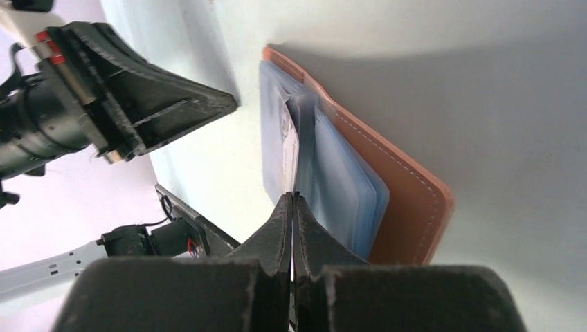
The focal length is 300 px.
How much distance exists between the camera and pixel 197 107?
0.784 ft

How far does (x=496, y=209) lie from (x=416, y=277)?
93mm

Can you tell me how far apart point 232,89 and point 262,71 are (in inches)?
2.78

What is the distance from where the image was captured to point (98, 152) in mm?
214

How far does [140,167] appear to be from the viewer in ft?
2.613

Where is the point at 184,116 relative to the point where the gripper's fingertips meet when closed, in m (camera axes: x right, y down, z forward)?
(-0.089, -0.057, 0.091)

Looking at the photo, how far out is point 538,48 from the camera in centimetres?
8.2

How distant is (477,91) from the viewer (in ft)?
0.320

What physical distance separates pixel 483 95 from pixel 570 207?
0.136 feet

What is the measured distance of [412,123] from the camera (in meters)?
0.121

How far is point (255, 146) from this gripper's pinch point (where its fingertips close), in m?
0.103

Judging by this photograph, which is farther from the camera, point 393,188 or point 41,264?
point 41,264

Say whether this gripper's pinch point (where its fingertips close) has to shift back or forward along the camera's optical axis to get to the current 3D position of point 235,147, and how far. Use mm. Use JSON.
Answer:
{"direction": "forward", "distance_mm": 127}

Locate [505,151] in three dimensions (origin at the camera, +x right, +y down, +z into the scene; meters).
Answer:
(0.068, -0.005, 0.096)

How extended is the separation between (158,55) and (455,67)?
0.392 metres

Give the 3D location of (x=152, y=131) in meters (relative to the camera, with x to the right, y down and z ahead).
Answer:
(-0.116, -0.028, 0.240)

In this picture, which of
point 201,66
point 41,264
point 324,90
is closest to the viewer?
point 324,90

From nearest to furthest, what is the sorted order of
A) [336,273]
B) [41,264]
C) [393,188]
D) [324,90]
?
[336,273], [393,188], [324,90], [41,264]

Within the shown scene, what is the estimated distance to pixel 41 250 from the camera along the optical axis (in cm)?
69.0

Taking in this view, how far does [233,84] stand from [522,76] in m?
0.196

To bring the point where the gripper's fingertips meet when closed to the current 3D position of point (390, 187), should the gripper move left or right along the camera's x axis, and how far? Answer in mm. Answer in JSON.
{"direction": "right", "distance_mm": 37}

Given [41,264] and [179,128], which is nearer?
[179,128]

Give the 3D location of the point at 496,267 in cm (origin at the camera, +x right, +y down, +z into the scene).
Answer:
(7.5, 3.8, 11.1)

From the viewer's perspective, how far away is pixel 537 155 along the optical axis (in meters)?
0.090

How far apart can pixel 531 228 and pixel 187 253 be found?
0.554m

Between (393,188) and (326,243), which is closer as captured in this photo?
(326,243)

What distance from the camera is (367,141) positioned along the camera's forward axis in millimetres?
117
